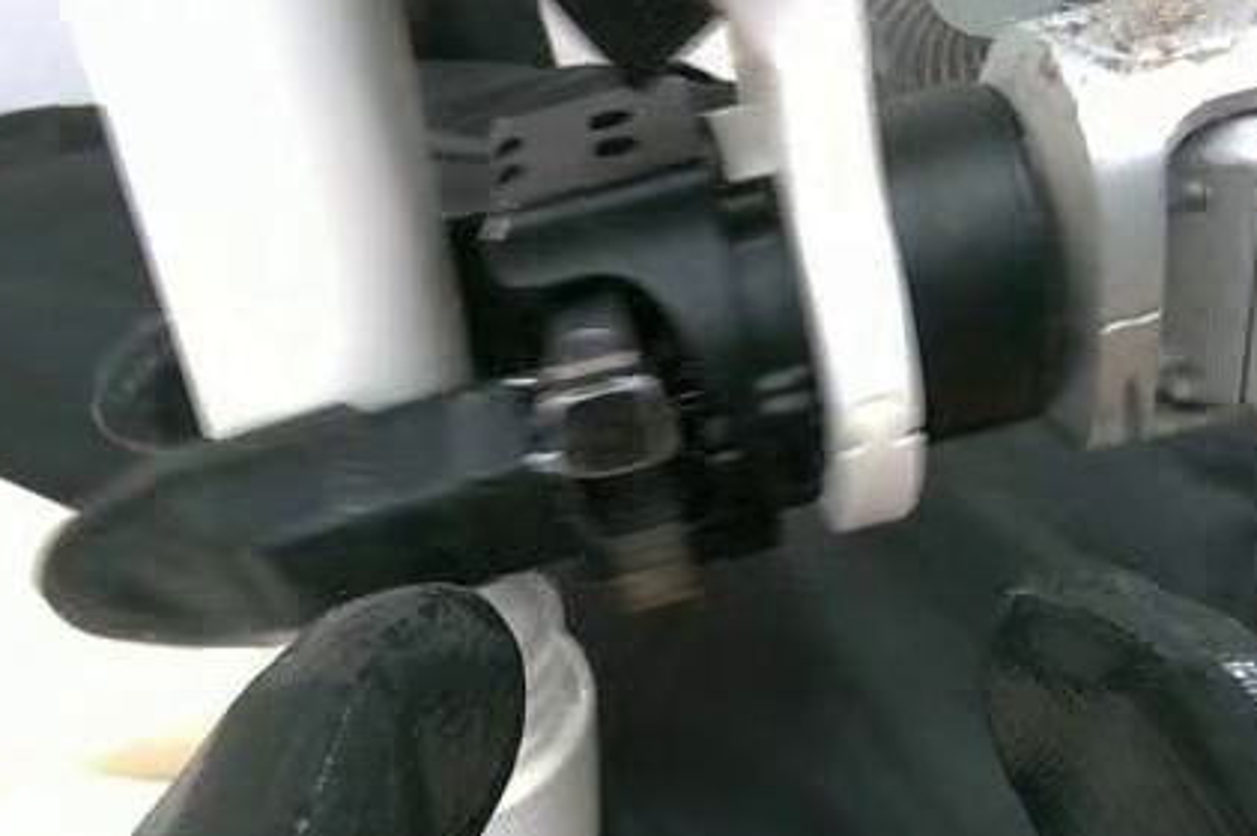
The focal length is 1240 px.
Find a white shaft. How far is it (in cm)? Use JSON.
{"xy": [231, 10], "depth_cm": 12.7}
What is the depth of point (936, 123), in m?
0.149
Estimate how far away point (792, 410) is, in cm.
14.4
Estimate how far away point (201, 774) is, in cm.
6.8
